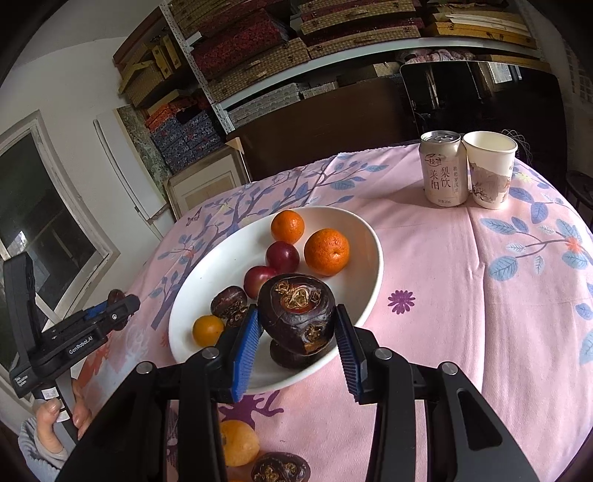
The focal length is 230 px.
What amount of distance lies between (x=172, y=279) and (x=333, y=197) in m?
0.330

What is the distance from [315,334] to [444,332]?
0.120m

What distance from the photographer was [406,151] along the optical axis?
39.5 cm

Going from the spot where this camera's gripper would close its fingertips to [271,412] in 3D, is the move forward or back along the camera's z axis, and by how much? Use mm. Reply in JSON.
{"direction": "forward", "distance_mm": 26}

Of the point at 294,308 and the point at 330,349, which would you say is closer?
the point at 294,308

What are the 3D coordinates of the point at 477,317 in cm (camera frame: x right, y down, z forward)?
(14.7, 5.3, 13.9)

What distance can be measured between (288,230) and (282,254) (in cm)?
4.8

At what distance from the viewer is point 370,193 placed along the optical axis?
0.337 metres

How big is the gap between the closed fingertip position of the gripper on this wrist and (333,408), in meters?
0.087

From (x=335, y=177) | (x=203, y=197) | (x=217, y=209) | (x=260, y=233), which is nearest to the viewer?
(x=260, y=233)

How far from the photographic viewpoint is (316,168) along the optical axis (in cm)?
48.0

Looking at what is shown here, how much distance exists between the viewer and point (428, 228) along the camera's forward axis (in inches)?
9.32

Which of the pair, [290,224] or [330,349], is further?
[290,224]

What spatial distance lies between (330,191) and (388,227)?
0.152m

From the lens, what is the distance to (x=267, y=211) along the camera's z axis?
43.3 centimetres

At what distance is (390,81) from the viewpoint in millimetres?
721

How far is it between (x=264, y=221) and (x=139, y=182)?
1.349 meters

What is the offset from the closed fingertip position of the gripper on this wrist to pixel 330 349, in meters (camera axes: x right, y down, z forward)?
(0.021, 0.030, 0.018)

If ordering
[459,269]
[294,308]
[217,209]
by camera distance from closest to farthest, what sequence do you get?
[294,308] < [459,269] < [217,209]

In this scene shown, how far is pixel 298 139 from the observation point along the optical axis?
101.0 cm

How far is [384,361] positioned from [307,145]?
3.608ft

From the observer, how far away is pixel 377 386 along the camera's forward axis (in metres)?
0.063

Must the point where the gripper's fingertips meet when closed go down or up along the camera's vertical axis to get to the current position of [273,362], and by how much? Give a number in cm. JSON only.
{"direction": "down", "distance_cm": 6.0}

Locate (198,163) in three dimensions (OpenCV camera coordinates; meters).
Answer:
(-0.570, -0.511, 1.153)

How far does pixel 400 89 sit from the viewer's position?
2.391 ft

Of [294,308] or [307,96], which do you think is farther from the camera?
[307,96]

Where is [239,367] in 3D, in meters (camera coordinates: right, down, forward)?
(-0.021, 0.041, 0.072)
